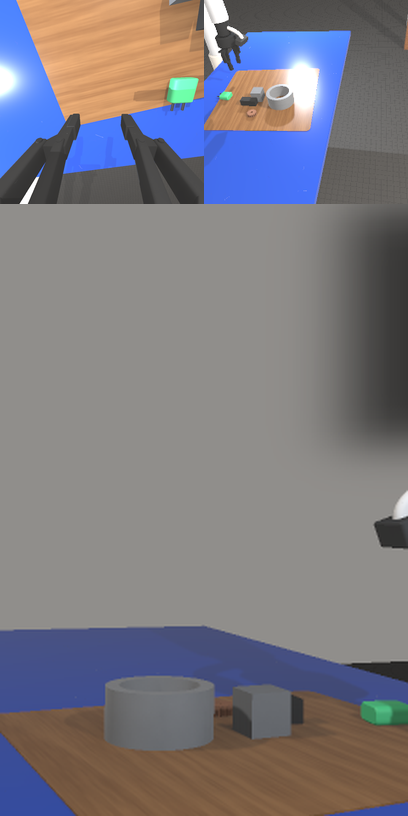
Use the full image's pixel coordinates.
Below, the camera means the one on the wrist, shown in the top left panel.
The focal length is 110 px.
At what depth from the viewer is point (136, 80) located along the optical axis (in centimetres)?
18.0

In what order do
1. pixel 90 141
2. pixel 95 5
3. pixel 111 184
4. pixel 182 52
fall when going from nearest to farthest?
pixel 95 5 → pixel 182 52 → pixel 90 141 → pixel 111 184

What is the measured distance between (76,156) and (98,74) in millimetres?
181

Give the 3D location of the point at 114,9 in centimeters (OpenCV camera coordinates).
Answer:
(1.7, -12.5, 14.6)

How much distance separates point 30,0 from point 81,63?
0.098m

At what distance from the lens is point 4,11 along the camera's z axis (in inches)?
5.67

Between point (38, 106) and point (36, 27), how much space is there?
4.77 inches

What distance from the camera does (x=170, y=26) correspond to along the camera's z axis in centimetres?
15.5

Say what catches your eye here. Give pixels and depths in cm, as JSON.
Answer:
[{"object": "plug", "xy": [181, 91], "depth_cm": 16.8}]

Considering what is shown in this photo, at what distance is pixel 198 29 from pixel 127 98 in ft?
0.457

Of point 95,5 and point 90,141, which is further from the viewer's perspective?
point 90,141

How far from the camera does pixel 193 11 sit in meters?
0.149

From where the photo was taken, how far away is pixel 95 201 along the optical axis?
1.361 meters

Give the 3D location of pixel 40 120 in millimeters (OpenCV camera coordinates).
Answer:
(-116, 34, 202)

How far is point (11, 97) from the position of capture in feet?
0.606

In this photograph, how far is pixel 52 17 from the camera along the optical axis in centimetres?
14.6

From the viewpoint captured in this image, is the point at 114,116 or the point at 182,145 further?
the point at 182,145

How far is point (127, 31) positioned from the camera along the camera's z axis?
15.5 centimetres
